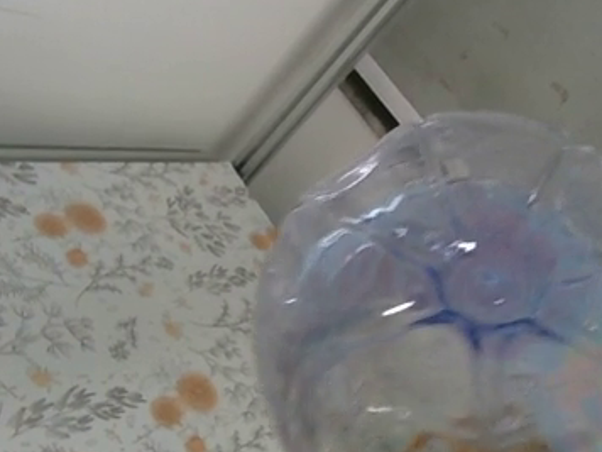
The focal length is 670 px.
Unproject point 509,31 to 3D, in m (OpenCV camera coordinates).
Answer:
(0.252, -0.236, 0.782)

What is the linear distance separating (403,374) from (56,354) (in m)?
0.523

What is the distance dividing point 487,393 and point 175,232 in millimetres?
684

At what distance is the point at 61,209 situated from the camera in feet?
2.150

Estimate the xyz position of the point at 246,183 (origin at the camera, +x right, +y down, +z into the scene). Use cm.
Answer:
(-7.4, -5.8, 94.2)

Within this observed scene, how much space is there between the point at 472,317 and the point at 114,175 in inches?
27.55

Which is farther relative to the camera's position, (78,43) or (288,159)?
(288,159)

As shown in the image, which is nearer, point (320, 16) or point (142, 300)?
point (142, 300)

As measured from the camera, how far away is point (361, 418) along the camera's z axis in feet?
0.238

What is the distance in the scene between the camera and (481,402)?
0.069 m

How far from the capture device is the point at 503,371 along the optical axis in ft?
0.229

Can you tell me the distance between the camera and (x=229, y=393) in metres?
0.631

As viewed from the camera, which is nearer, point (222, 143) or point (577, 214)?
point (577, 214)

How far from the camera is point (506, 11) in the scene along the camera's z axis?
2.567 ft

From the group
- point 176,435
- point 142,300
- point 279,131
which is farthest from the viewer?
point 279,131

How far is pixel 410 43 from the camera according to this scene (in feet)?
2.815

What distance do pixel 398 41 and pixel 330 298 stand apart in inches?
32.93

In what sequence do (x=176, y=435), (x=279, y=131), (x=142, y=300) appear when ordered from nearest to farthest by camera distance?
1. (x=176, y=435)
2. (x=142, y=300)
3. (x=279, y=131)

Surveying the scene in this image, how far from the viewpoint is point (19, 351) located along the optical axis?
1.736 ft

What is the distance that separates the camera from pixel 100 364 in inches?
22.25

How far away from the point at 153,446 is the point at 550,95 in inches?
22.50

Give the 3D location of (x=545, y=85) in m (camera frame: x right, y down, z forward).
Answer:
(0.290, -0.167, 0.764)

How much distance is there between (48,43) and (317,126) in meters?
0.407
